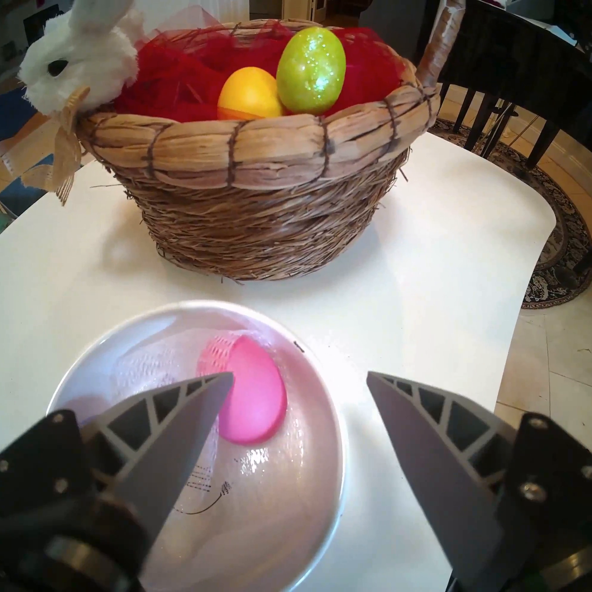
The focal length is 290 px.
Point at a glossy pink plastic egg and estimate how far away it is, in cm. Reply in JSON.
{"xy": [254, 403], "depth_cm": 12.9}
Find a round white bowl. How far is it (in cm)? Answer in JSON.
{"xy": [326, 487], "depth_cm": 11.0}
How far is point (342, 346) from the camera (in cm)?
19.7
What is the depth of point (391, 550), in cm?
13.3
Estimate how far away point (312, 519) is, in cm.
10.3
